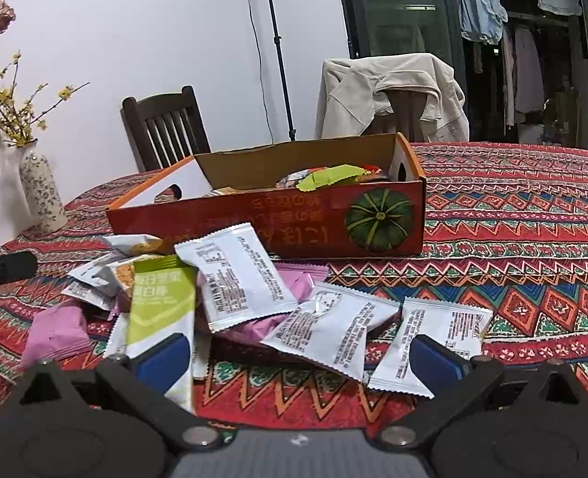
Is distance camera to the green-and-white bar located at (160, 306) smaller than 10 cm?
no

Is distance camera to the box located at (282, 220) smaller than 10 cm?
no

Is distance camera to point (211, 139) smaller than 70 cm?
no

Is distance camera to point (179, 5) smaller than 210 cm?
yes

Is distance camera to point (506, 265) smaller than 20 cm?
no

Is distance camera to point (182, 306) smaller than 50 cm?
yes

